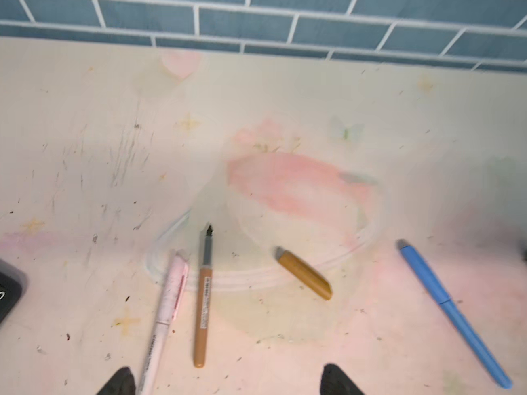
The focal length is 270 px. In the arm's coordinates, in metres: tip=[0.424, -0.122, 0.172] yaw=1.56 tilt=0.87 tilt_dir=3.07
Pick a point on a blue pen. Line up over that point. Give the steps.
Blue pen: at (410, 252)
Going straight down, the gripper lands at: (208, 358)
Error right in the image ≈ 0.204 m
Error up in the image ≈ 0.090 m
Image right, in the arm's axes = (cos(yaw), sin(yaw)) = (cos(1.56), sin(1.56)) = (0.011, 1.000)
Image up, in the arm's axes = (-sin(yaw), cos(yaw)) = (-1.000, 0.011)
Move = error right × image right + error up × image up = 0.204 × (0.011, 1.000) + 0.090 × (-1.000, 0.011) = (-0.088, 0.205) m
Goal = tip + move = (0.424, -0.122) + (-0.088, 0.205) = (0.336, 0.083) m
Distance to move = √((-0.088)² + 0.205²) = 0.223 m
Lined up to begin with (within 0.02 m)? 0.223 ≥ 0.02, so no
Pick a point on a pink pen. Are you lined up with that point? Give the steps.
Pink pen: at (178, 271)
Going straight down, the gripper lands at: (208, 358)
Error right in the image ≈ -0.031 m
Error up in the image ≈ 0.070 m
Image right, in the arm's axes = (cos(yaw), sin(yaw)) = (cos(1.56), sin(1.56)) = (0.011, 1.000)
Image up, in the arm's axes = (-sin(yaw), cos(yaw)) = (-1.000, 0.011)
Move = error right × image right + error up × image up = -0.031 × (0.011, 1.000) + 0.070 × (-1.000, 0.011) = (-0.070, -0.030) m
Goal = tip + move = (0.424, -0.122) + (-0.070, -0.030) = (0.354, -0.152) m
Distance to move = √((-0.070)² + (-0.030)²) = 0.076 m
Lined up (within 0.02 m)? 0.076 ≥ 0.02, so no
